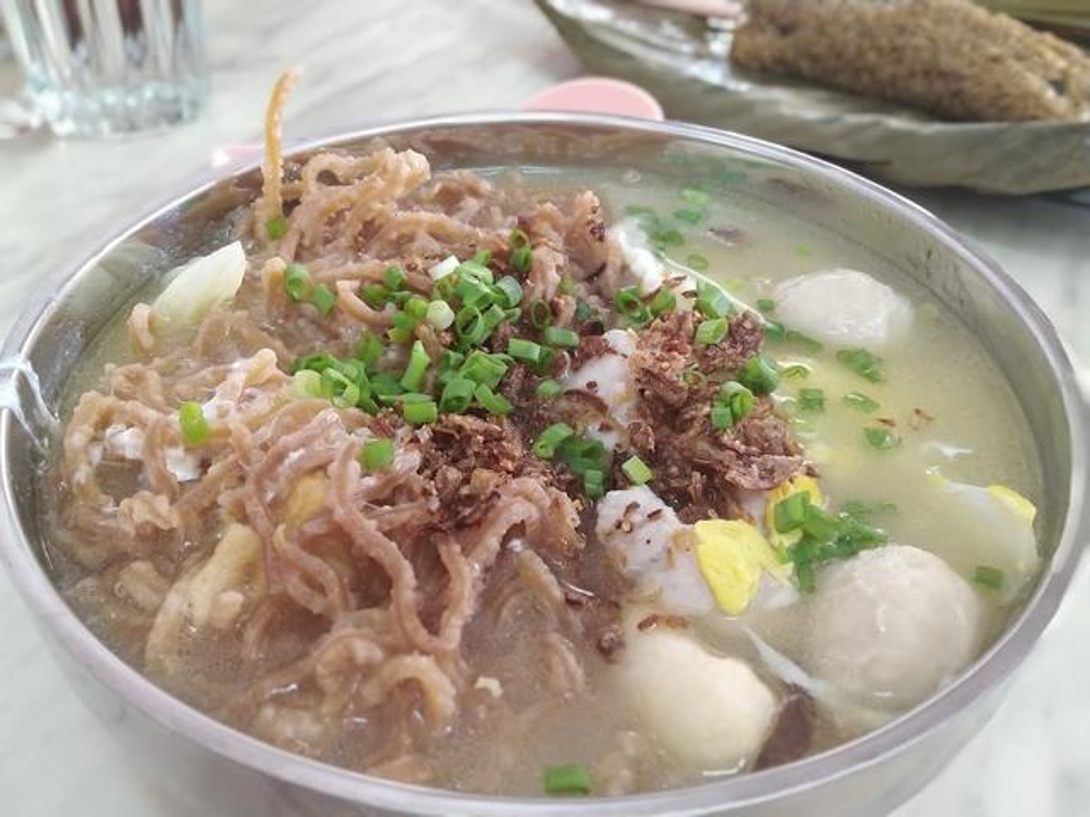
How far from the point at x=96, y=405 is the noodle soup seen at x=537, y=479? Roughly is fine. 8 centimetres.
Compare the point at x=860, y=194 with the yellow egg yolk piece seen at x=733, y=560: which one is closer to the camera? The yellow egg yolk piece seen at x=733, y=560.
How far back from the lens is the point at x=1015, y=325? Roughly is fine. 36 centimetres.
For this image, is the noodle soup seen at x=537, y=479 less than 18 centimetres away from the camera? No.
